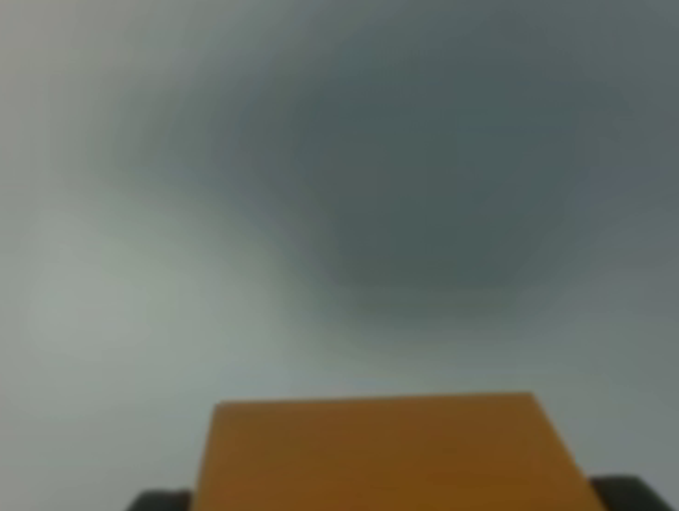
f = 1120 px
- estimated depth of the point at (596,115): 20.6 centimetres
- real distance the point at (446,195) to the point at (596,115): 3.1 centimetres
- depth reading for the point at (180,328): 21.4 centimetres
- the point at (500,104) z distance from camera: 20.6 centimetres
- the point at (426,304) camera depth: 21.3 centimetres
